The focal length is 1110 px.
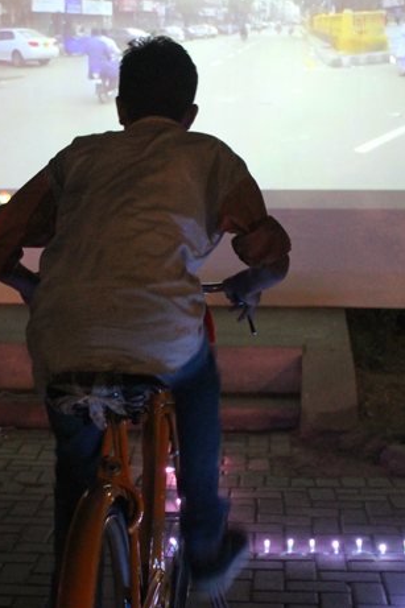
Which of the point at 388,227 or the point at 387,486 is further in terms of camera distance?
the point at 388,227

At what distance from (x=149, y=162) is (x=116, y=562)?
100 cm

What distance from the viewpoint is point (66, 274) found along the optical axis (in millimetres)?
2722

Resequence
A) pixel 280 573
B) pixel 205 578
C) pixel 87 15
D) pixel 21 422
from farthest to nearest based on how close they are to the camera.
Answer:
pixel 87 15 > pixel 21 422 > pixel 280 573 > pixel 205 578

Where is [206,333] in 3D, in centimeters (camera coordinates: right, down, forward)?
(1, 8, 314)

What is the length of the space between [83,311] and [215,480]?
844 millimetres

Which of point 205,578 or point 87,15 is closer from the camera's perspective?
point 205,578

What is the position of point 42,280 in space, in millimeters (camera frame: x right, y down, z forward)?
(-404, -60, 2796)

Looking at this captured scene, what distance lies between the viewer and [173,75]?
118 inches

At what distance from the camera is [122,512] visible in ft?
8.83

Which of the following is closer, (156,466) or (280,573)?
(156,466)

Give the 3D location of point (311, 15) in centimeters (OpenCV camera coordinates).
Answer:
(79, -209, 817)

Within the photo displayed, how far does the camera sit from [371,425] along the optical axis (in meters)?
6.58

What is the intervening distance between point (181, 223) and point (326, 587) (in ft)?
7.61

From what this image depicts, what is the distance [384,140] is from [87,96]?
7.28ft

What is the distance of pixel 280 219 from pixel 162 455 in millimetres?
5201

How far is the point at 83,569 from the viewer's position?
7.75ft

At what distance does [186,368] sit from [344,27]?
224 inches

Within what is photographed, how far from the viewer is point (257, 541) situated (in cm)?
509

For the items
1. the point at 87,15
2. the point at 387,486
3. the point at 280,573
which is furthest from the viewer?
the point at 87,15

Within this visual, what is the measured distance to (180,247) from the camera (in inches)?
110

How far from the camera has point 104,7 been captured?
27.3ft

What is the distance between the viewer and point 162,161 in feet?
9.25
